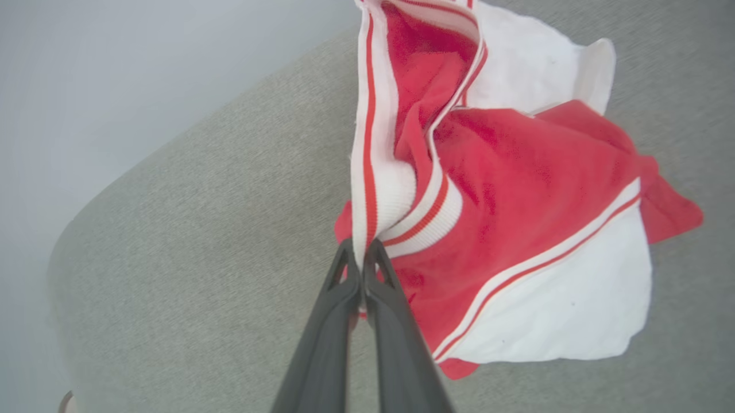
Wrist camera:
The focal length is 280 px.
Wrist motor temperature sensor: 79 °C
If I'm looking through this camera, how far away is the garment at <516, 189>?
About 0.152 m.
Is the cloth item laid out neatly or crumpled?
It is crumpled and bunched up.
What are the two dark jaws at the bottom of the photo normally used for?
Gripping and picking things up
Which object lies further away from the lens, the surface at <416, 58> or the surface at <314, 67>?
The surface at <314, 67>.
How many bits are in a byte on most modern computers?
Eight bits
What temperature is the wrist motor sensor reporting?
The wrist motor sensor reports 79 °C.
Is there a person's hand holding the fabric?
No, a gripper is touching it.
